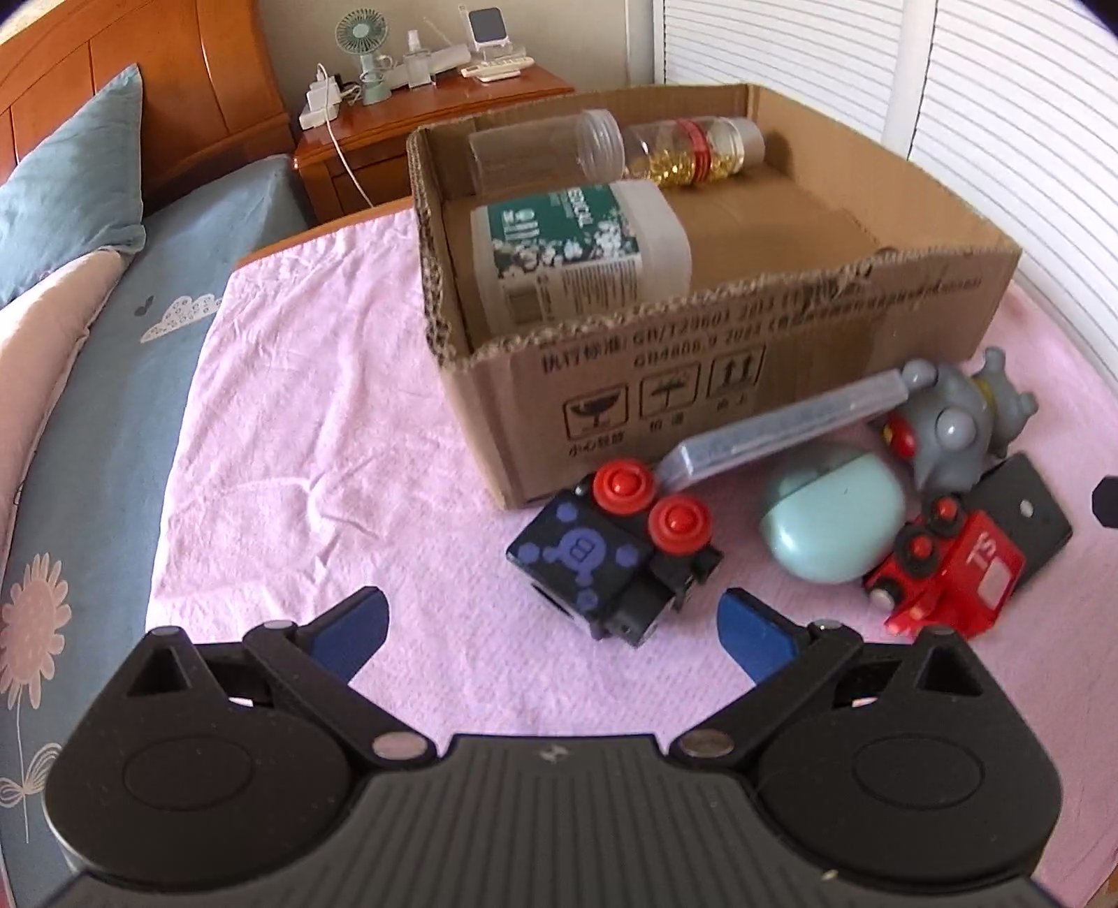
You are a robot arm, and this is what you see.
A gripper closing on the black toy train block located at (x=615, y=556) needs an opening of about 5.1 centimetres.
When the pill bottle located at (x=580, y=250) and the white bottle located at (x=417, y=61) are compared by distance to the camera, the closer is the pill bottle.
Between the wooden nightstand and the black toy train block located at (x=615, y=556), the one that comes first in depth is the black toy train block.
